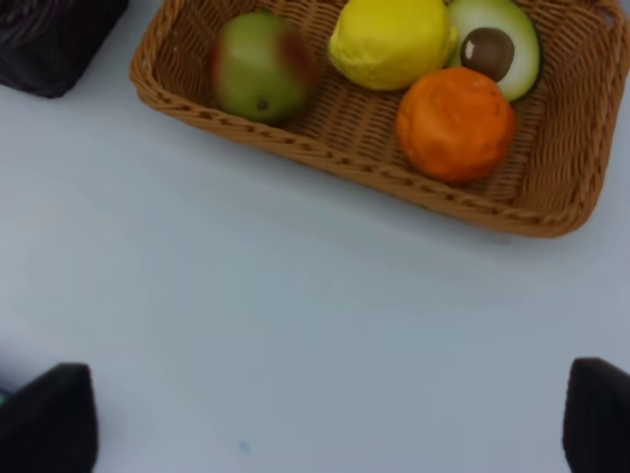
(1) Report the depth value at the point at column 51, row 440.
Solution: ~9.9 centimetres.
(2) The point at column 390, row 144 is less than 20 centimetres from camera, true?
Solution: No.
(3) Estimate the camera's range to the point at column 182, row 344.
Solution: ~37.2 centimetres.
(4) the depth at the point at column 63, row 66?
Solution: ~40.7 centimetres.
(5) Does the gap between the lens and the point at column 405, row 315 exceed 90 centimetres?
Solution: No.
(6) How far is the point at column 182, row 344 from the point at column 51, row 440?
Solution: ~27.8 centimetres.
